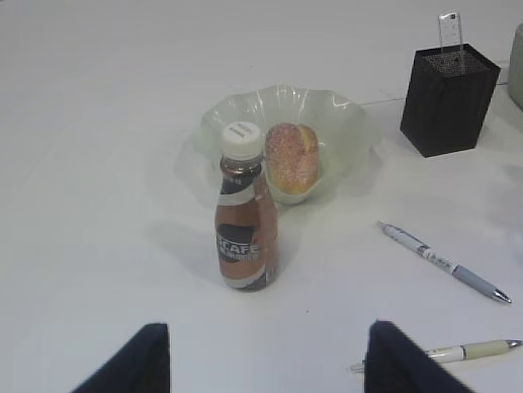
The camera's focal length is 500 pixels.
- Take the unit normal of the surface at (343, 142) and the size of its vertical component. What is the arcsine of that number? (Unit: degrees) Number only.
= 38
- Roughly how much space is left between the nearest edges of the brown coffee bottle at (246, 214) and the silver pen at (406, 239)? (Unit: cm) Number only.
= 12.7
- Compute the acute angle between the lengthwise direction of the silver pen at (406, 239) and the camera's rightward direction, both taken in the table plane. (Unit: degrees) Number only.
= 48
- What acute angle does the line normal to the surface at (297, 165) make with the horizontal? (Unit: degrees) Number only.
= 52
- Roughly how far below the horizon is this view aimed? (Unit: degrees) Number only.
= 40
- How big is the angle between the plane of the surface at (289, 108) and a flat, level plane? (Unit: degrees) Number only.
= 43
